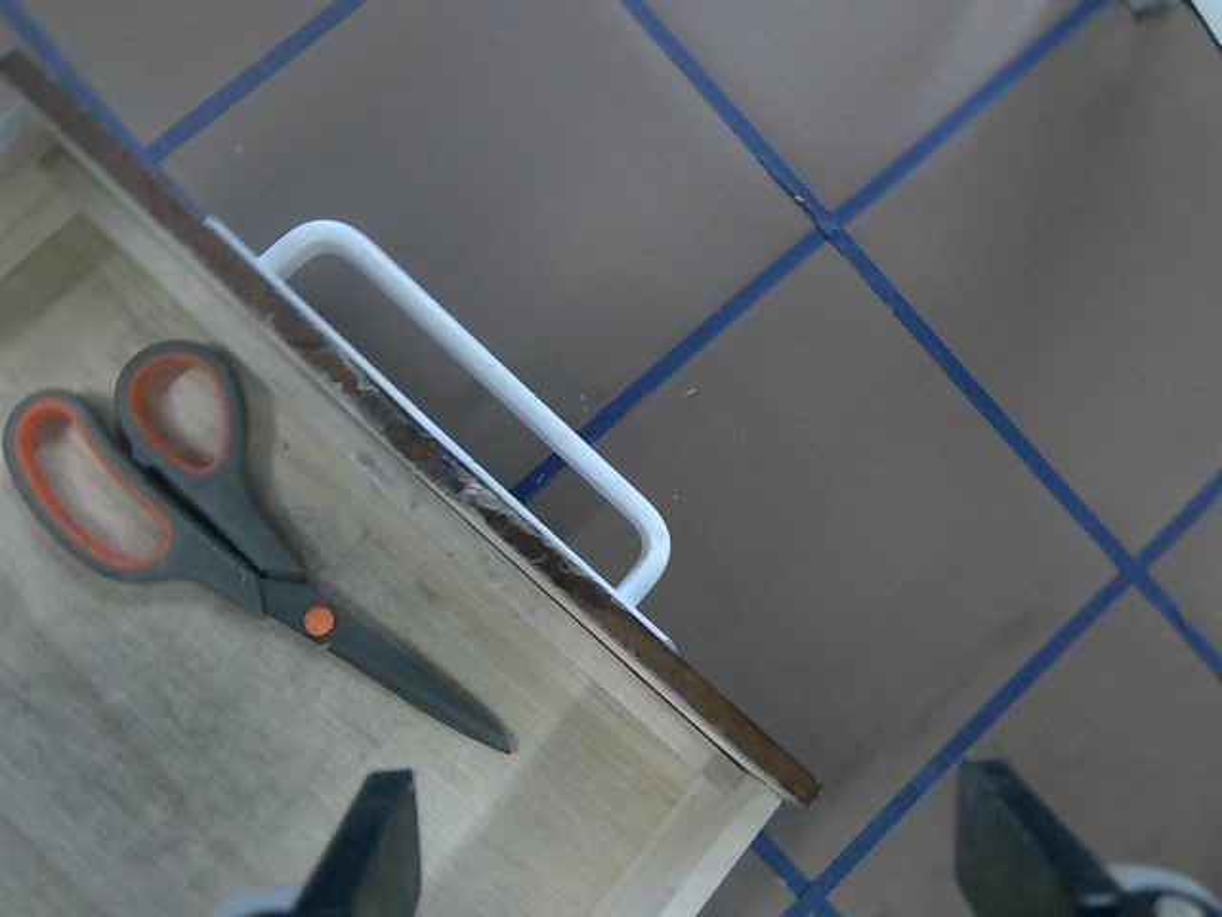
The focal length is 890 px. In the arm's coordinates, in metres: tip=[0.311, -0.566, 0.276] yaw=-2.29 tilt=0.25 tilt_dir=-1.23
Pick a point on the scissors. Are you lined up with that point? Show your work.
Scissors: at (184, 478)
Spot straight below the gripper: (602, 676)
Offset right in the picture ≈ -0.140 m
Offset up in the picture ≈ 0.070 m
Picture right, in the arm's axes = (cos(yaw), sin(yaw)) = (cos(-2.29), sin(-2.29)) = (-0.659, -0.752)
Picture up, in the arm's axes = (-sin(yaw), cos(yaw)) = (0.752, -0.659)
Move = offset right × picture right + offset up × picture up = -0.140 × (-0.659, -0.752) + 0.070 × (0.752, -0.659) = (0.145, 0.059) m
New position = tip + move = (0.311, -0.566) + (0.145, 0.059) = (0.456, -0.507) m
Distance to move = √(0.145² + 0.059²) = 0.157 m
Lined up (within 0.02 m)? 0.157 ≥ 0.02, so no
